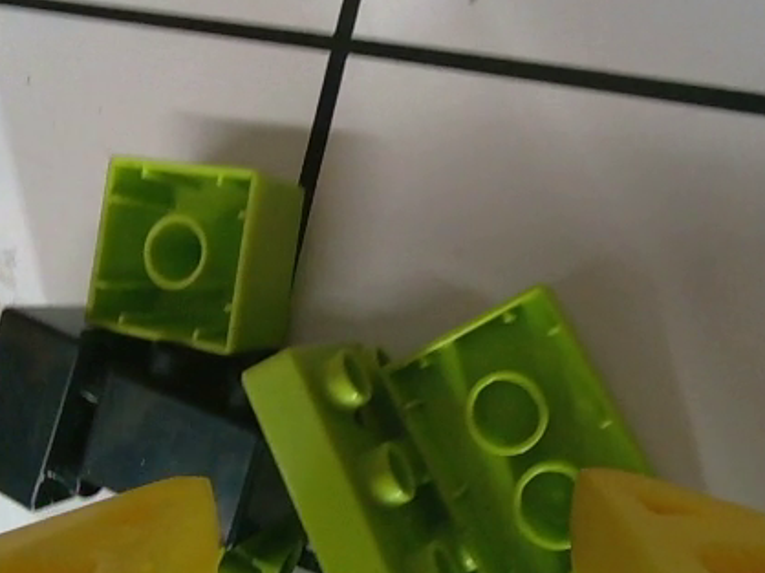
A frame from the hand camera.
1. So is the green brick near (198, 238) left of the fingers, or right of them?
Left
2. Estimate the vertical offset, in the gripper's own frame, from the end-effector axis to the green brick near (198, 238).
Up by 1.4 centimeters
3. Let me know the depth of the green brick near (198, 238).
Approx. 13.2 centimeters
